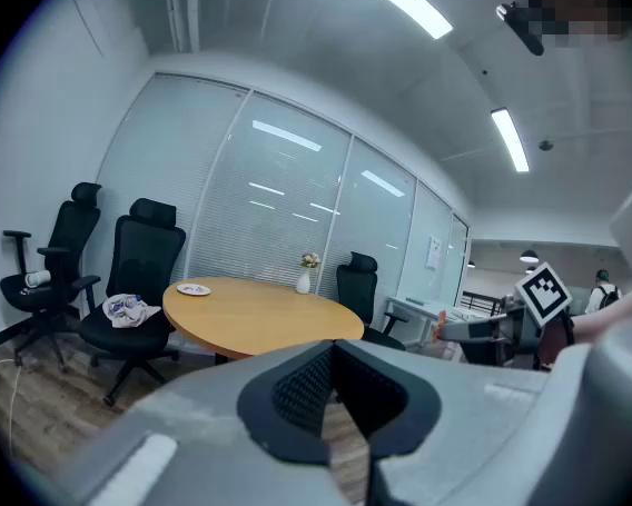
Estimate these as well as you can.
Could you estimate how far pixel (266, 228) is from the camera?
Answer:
1.30 metres
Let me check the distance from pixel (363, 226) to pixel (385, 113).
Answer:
1.55 metres
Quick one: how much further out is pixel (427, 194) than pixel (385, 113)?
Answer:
0.33 metres
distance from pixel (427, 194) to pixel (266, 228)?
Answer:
2.15 metres
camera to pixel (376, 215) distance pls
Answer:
1.66 metres
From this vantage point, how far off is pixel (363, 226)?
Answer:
1.61 metres
